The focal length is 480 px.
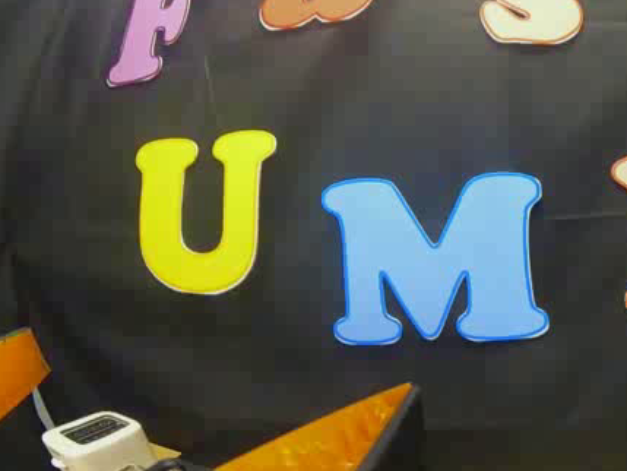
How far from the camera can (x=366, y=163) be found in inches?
29.92

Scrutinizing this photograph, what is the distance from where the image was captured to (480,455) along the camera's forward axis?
0.685m

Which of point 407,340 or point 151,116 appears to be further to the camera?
point 151,116

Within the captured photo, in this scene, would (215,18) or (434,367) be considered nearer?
(434,367)

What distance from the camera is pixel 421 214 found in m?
0.722

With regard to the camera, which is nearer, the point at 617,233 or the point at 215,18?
the point at 617,233

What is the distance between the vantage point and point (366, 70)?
772 mm

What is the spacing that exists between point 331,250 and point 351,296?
3.50 inches

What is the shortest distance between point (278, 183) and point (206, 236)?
0.172m

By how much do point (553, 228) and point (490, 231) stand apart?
10.0 centimetres

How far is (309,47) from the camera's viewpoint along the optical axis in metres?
0.803

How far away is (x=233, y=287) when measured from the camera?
830 millimetres

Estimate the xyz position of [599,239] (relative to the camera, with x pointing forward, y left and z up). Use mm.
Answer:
(620, -434, -12)

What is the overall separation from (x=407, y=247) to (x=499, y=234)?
148 mm

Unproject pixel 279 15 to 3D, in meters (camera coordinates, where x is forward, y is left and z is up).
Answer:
(0.823, 0.104, 0.459)

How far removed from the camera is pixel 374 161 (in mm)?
755

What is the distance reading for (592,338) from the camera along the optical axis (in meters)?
0.621

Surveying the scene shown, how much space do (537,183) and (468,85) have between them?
221 mm

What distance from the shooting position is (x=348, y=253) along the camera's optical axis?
76.9 cm

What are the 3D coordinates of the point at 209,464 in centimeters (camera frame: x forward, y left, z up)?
(84.9, 27.0, -50.7)

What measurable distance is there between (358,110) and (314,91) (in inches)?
3.69
